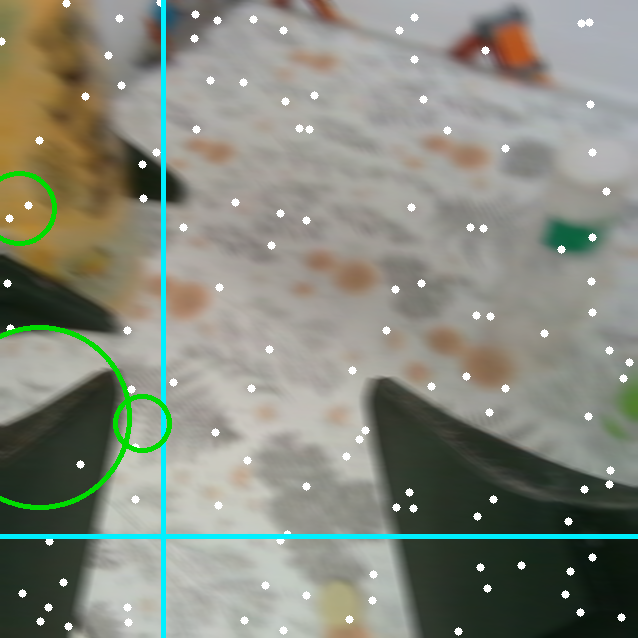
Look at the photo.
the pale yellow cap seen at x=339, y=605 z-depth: 0.372 meters.
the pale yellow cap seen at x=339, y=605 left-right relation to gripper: Right.
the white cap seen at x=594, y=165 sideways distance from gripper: Right by 0.185 meters.
